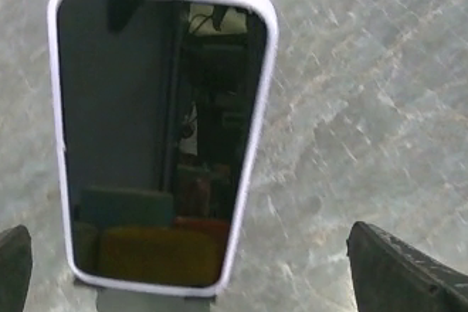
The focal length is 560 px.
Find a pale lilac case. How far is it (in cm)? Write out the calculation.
Position in the image: (162, 148)
Edge pixels: (54, 123), (257, 143)
Span in the image = √((257 - 54)² + (143 - 123)²) = 204 px
True span ≈ 7.5 cm
Distance = focal length · true span / span in the image = 560 · 7.5 / 204 = 20.6 cm
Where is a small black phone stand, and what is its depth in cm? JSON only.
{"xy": [155, 308], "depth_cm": 34.2}
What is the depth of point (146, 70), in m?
0.187
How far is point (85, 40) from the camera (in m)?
0.182
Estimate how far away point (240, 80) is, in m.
0.188
